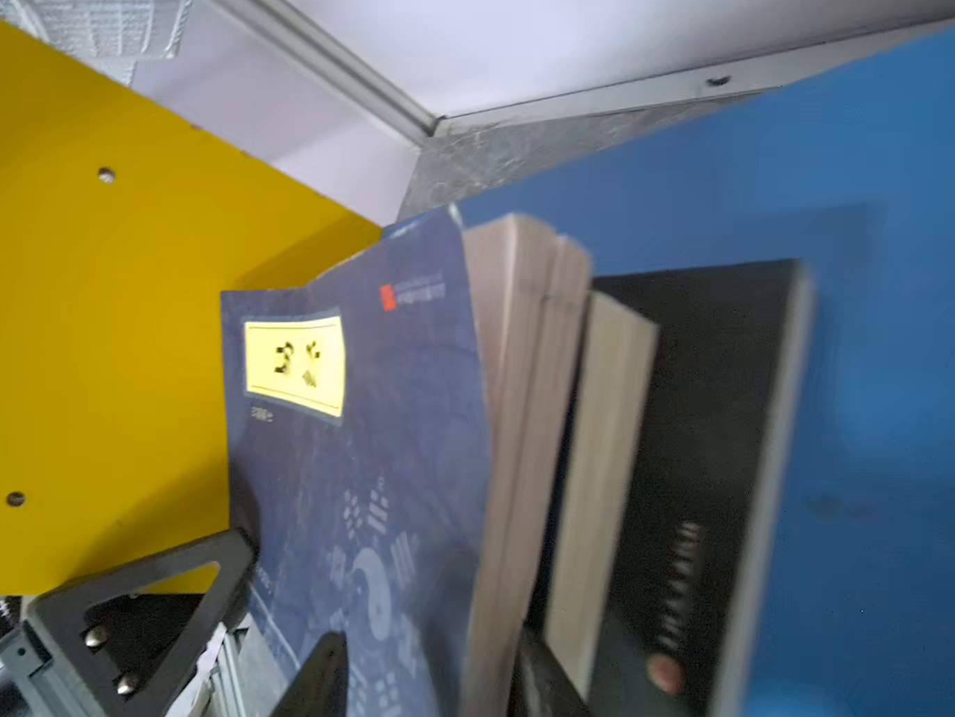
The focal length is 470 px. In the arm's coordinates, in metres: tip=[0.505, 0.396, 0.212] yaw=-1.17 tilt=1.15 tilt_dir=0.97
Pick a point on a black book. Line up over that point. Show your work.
Black book: at (707, 459)
Spot straight below the gripper: (439, 657)
Offset right in the image ≈ 0.047 m
Offset up in the image ≈ 0.034 m
Image right, in the arm's axes = (cos(yaw), sin(yaw)) = (cos(-1.17), sin(-1.17)) = (0.390, -0.921)
Image up, in the arm's axes = (-sin(yaw), cos(yaw)) = (0.921, 0.390)
Move = offset right * image right + offset up * image up = 0.047 * (0.390, -0.921) + 0.034 * (0.921, 0.390) = (0.050, -0.030) m
Target = tip + move = (0.505, 0.396) + (0.050, -0.030) = (0.555, 0.366) m
Length of the move = sqrt(0.050^2 + (-0.030)^2) = 0.058 m
Lined up before the move (within 0.02 m)? 0.058 >= 0.02, so no
